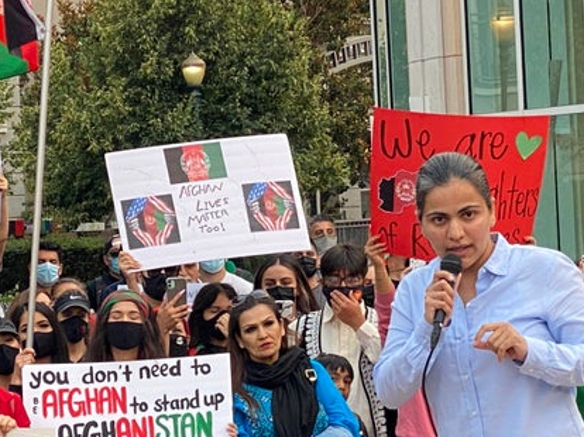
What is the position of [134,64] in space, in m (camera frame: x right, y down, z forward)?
(-3.76, -3.69, 41.07)

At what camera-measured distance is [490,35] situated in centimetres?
1844

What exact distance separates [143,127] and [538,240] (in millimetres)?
24206

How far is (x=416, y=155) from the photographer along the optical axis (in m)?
8.87

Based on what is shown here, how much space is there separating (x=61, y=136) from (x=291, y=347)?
1349 inches

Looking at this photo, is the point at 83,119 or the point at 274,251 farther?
the point at 83,119

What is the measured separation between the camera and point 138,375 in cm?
765

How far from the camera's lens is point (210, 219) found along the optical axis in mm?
9820

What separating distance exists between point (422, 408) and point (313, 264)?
4.92 meters

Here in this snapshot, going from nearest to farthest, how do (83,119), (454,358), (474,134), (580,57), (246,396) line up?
(454,358)
(246,396)
(474,134)
(580,57)
(83,119)

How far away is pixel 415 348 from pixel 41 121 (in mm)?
4087

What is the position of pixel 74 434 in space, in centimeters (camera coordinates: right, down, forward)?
(-96, 95, 756)

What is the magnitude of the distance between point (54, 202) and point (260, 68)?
6.17 metres

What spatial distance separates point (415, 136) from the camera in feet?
29.2

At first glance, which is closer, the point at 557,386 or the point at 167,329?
the point at 557,386

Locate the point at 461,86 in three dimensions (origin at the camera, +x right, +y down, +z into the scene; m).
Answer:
(1.85, -1.43, 18.76)

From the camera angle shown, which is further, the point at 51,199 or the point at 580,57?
the point at 51,199

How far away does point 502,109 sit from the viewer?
60.0 feet

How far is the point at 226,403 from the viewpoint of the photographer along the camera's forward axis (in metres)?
7.45

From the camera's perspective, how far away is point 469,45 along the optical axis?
18687 mm

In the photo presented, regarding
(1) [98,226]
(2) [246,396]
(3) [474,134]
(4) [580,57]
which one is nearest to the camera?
(2) [246,396]

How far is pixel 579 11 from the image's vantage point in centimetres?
1729

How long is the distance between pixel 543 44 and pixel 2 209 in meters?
7.99
